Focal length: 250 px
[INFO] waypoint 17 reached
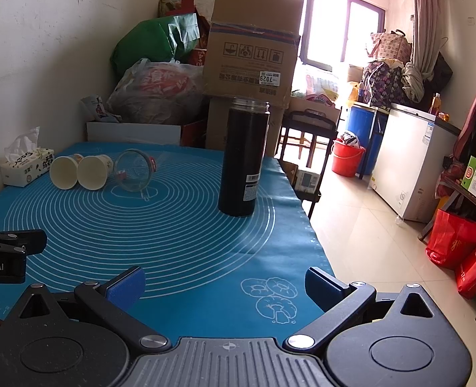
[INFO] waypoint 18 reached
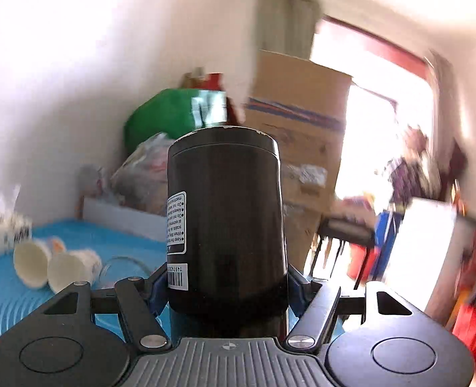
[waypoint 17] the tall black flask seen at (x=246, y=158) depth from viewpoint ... 14.8 inches
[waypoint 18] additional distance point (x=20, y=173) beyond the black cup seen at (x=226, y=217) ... 10.7 inches
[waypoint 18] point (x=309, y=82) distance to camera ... 20.7 inches
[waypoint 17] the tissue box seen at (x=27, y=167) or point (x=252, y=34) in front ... The tissue box seen at (x=27, y=167)
